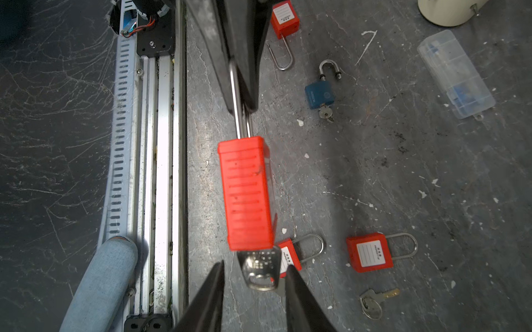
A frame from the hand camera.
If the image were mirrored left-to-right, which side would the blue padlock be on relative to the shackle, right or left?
left
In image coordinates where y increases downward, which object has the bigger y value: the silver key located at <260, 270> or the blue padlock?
the silver key
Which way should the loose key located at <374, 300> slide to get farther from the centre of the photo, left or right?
right
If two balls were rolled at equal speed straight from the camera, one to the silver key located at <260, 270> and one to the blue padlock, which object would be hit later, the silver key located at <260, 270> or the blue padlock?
the blue padlock
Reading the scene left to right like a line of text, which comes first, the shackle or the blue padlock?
the shackle
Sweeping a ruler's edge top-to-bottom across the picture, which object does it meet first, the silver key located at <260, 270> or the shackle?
the shackle
